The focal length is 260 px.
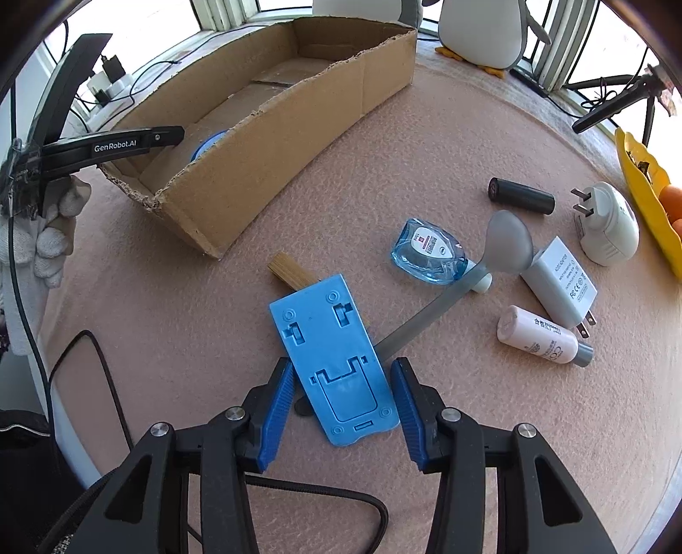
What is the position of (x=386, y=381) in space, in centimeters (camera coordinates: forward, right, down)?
(11.5, 2.0, 3.9)

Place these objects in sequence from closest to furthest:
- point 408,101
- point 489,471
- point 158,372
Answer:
point 489,471 → point 158,372 → point 408,101

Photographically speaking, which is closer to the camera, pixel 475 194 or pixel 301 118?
pixel 301 118

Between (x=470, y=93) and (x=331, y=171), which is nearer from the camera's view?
(x=331, y=171)

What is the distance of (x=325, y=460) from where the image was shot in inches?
4.47

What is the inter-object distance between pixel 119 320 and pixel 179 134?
17.0 cm

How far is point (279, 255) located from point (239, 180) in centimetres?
4.5

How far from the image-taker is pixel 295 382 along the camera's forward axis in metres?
0.125

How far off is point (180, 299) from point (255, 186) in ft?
0.271

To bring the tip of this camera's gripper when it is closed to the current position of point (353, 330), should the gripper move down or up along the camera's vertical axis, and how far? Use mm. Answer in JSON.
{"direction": "up", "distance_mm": 22}

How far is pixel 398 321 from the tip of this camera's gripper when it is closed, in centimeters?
3.7

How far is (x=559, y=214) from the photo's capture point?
5.81 inches

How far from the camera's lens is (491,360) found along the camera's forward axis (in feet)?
0.404

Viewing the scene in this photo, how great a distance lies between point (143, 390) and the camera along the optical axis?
126 millimetres

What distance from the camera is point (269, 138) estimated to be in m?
0.113

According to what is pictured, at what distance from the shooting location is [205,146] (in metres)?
0.153

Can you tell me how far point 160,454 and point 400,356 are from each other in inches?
4.41

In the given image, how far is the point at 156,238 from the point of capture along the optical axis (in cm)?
15.7

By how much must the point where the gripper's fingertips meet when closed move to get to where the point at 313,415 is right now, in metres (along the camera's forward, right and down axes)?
(-0.009, -0.015, 0.022)

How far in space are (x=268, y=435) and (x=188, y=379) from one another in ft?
0.283

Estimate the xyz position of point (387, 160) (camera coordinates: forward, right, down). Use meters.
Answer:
(0.163, 0.031, -0.094)

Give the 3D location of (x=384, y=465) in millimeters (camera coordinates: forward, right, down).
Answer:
(111, 21, 84)

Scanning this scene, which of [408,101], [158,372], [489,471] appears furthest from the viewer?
[408,101]

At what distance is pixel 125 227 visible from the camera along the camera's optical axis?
0.540 ft

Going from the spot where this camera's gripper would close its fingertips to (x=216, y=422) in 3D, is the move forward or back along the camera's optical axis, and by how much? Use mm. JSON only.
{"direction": "back", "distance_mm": 60}

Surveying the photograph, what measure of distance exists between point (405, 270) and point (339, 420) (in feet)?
0.266

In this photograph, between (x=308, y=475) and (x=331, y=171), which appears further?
(x=331, y=171)
